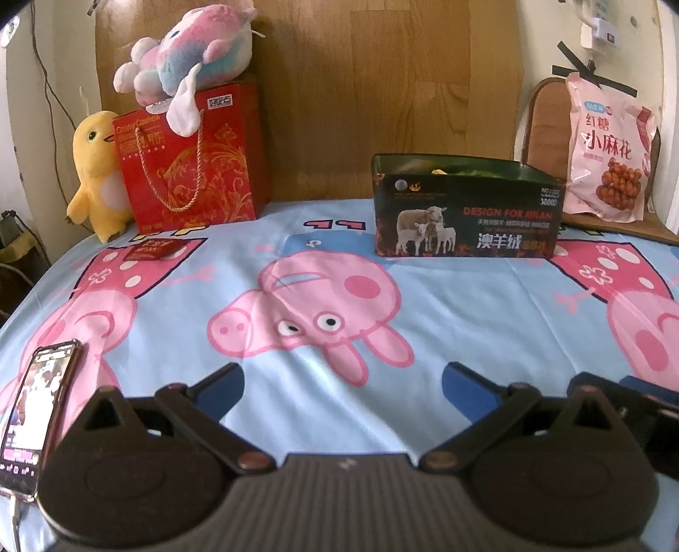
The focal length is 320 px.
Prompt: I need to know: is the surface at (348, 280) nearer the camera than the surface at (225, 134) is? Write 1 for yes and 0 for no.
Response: 1

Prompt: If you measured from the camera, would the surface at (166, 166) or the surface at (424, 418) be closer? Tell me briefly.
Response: Should be the surface at (424, 418).

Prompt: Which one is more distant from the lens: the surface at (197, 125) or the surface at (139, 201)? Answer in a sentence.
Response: The surface at (139, 201) is deeper.

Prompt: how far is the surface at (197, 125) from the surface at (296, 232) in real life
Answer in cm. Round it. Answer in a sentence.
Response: It comes to 18 centimeters.

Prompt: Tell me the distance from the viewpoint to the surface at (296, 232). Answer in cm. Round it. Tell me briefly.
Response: Maybe 37 centimeters.

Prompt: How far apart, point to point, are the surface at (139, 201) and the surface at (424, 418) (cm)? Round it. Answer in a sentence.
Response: It comes to 46 centimeters.

